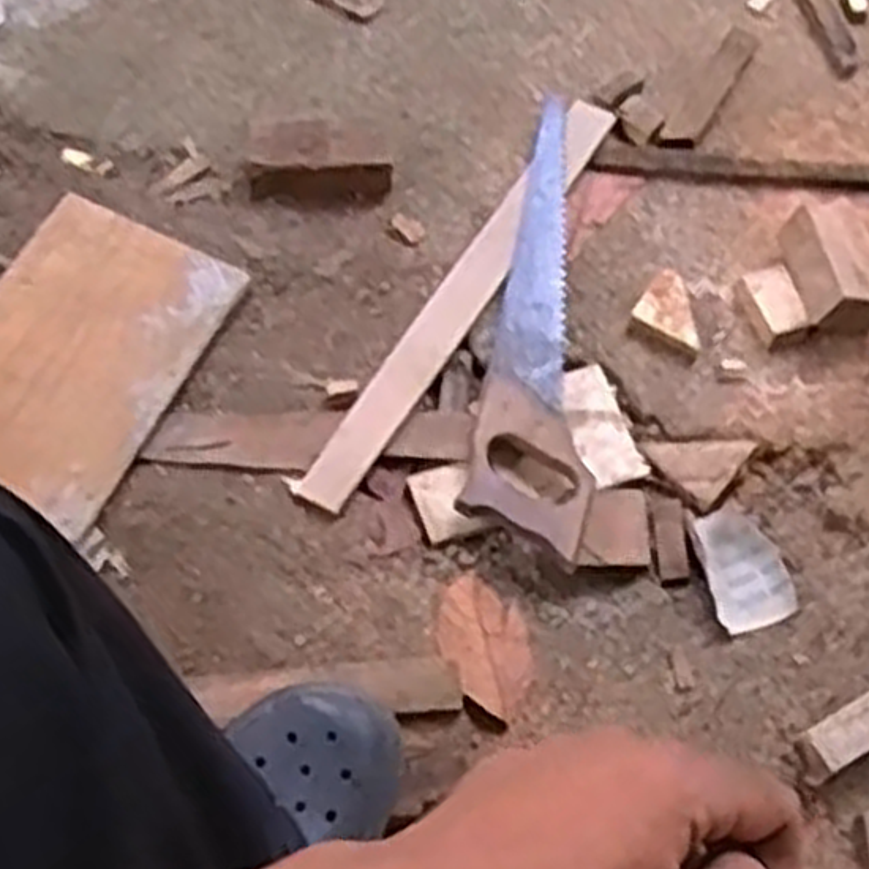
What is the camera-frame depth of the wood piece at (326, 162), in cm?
103.7
